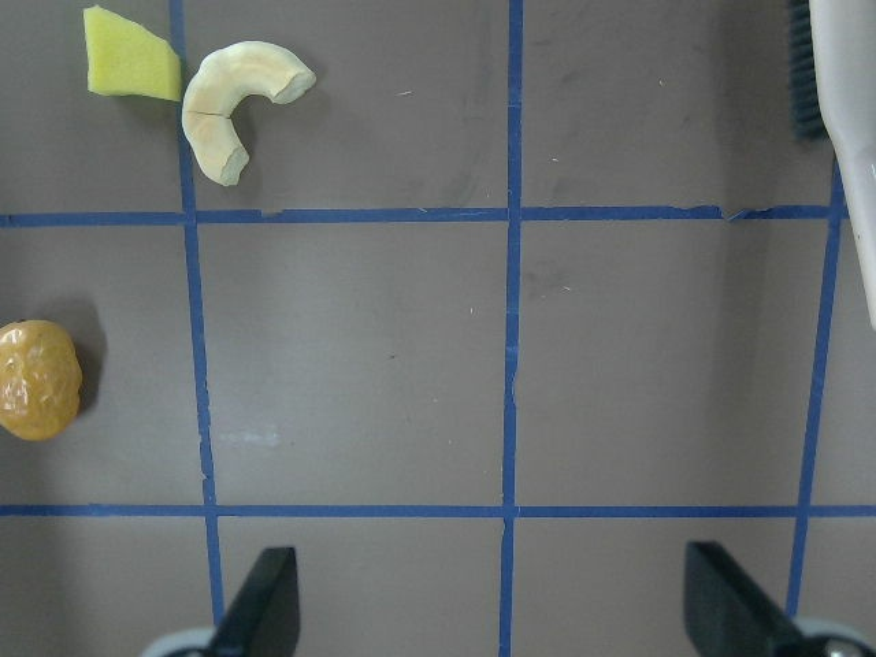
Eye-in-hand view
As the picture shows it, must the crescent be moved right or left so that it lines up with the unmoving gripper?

right

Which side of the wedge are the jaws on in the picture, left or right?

right

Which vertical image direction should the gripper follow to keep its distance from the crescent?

down

